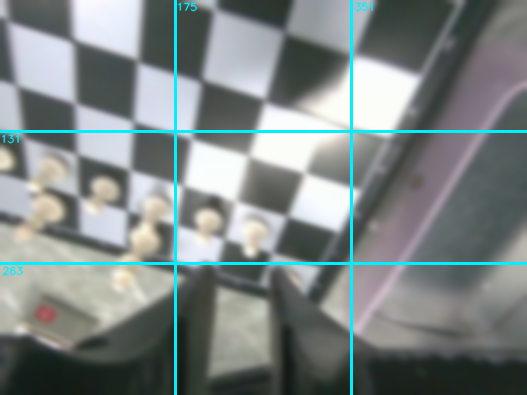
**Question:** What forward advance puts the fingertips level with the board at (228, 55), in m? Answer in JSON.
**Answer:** {"result_m": 0.09}

